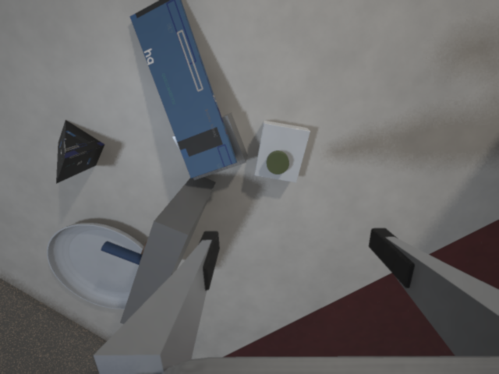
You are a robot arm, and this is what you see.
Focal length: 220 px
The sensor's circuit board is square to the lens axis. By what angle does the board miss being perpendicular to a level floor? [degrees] 65 degrees
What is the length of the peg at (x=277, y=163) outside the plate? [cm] 1.2 cm
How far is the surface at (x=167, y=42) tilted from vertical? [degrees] 76 degrees
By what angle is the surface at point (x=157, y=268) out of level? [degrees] 0 degrees
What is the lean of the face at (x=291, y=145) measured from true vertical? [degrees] 90 degrees
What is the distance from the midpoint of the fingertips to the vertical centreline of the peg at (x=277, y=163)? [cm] 0.3 cm
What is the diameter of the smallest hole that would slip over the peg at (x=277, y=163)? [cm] 3.0 cm
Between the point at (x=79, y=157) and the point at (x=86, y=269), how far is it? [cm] 27.8 cm
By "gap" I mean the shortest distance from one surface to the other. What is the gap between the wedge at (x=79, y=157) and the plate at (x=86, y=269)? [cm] 10.0 cm
